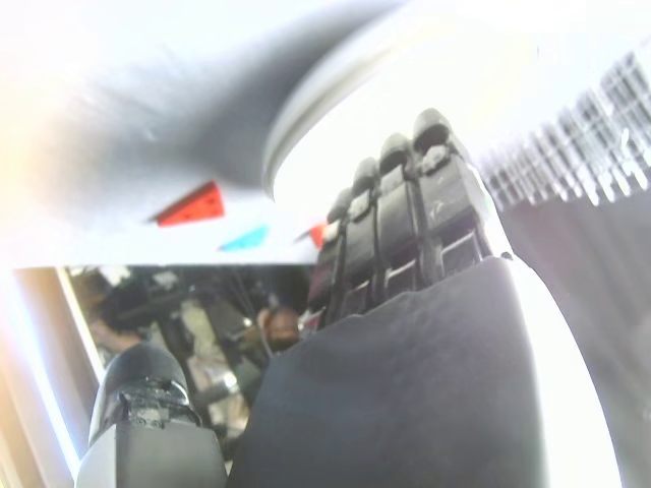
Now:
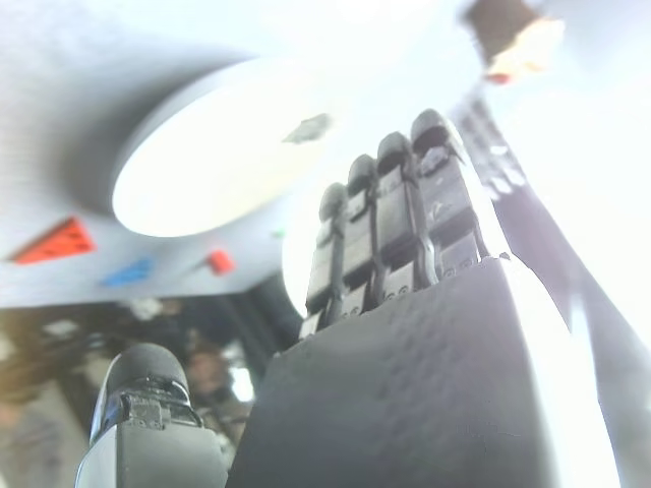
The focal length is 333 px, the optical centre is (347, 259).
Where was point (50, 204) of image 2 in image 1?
[196, 168]
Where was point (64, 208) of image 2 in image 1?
[208, 173]
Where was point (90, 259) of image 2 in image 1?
[218, 225]
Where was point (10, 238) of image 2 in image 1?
[157, 200]
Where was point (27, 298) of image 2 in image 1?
[160, 257]
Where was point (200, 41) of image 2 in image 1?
out of view
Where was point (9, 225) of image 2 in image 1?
[158, 187]
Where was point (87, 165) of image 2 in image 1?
[237, 128]
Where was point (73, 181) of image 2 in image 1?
[221, 145]
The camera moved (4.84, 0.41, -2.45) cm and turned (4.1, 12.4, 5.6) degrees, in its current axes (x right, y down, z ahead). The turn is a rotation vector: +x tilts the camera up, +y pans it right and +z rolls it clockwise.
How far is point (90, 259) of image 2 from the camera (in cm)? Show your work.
Match in image 1: (218, 225)
Lens distortion: small
With the camera's turn undone = (218, 225) rotated by (-4.1, -12.4, -5.6) degrees = (125, 264)
Shift in x = 125 - 90 = 35 px
Pixels from centre = 125 - 347 = -222 px
Depth = (focal length * move right - pixels from centre * move ahead) / shift = (333 * 4.84 - (-222) * (-2.45)) / 35 = (1611.72 - 543.9) / 35 = 1067.82 / 35 = 30.5 cm
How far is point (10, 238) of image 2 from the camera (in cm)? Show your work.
Match in image 1: (157, 200)
Lens distortion: too large to triangulate
Estimated depth ≈ 21.0 cm
